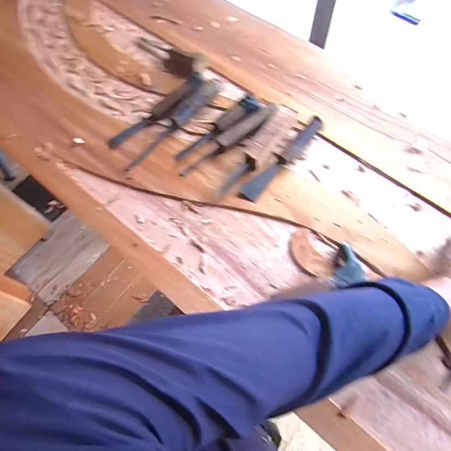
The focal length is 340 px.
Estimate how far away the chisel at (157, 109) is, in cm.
66.0
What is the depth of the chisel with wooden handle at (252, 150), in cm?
61.4
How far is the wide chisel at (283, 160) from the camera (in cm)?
60.9
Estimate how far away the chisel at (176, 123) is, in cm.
64.7
